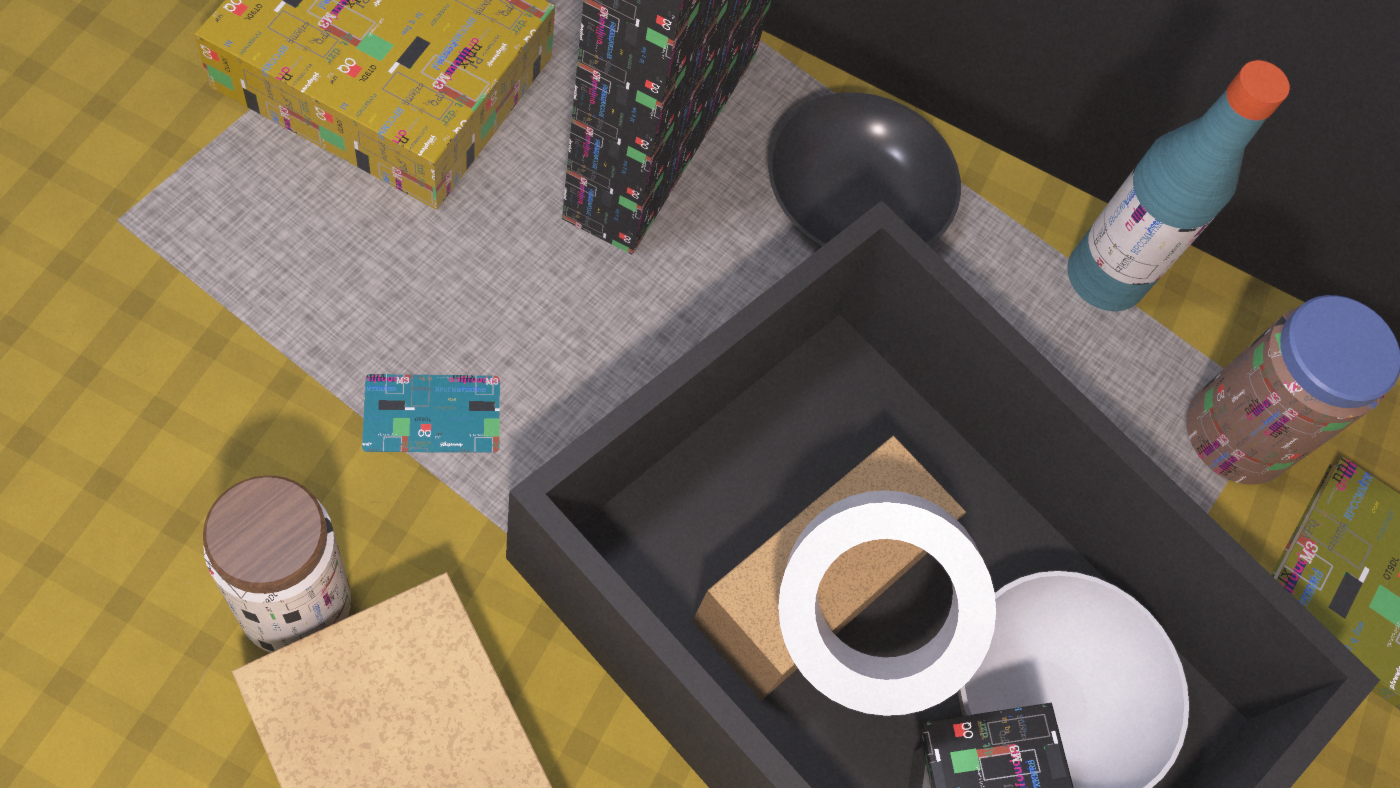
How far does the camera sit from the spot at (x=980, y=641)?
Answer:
75.5 cm
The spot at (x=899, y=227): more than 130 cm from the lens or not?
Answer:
no
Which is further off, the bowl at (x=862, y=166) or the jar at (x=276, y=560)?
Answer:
the bowl
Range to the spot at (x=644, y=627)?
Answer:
75.8 cm
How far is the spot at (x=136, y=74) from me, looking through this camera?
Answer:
99.3 cm
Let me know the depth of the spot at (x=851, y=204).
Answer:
102.6 cm
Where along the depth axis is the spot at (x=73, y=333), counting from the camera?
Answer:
90.9 cm
